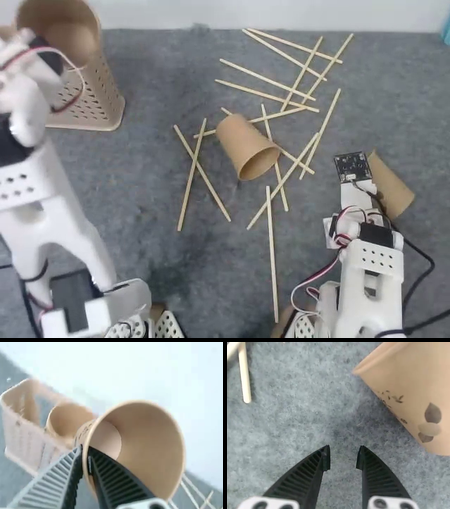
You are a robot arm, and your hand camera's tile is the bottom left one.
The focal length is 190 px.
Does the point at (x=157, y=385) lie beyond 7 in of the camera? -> yes
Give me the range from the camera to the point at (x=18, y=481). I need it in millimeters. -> Looks like 362 mm.
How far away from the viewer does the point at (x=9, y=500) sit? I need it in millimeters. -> The camera is 338 mm from the point at (x=9, y=500).
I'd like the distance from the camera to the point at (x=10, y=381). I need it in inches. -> 19.8 in from the camera.
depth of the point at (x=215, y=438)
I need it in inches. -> 17.6 in or so.
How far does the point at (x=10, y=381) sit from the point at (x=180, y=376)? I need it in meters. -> Somewhere around 0.433 m.
